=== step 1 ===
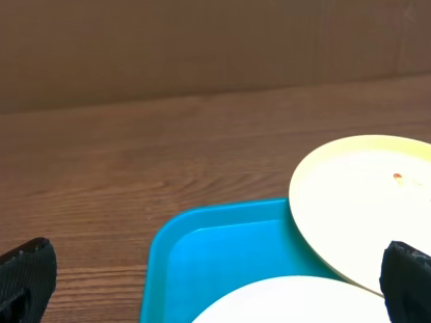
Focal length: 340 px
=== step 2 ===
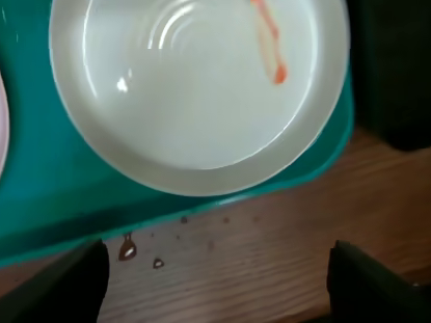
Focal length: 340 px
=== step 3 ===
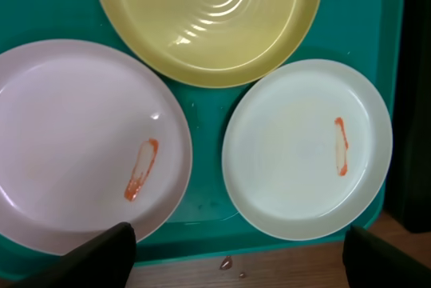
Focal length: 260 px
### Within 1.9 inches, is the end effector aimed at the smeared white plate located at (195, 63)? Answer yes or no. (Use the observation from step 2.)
yes

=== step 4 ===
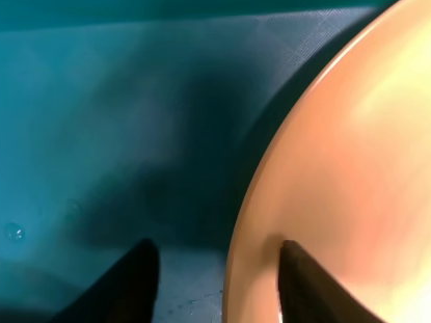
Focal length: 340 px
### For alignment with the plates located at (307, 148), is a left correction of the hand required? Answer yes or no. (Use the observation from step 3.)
no

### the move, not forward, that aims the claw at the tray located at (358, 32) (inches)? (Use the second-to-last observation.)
Needs 4.9 inches right and 2.3 inches up to point at the tray located at (358, 32).

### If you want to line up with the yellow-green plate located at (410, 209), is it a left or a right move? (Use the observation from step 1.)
I'd say right.

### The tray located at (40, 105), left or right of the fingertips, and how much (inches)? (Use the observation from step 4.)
For the tray located at (40, 105): 2.1 inches left.

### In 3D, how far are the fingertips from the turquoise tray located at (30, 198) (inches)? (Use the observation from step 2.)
My estimate: 7.0 inches.

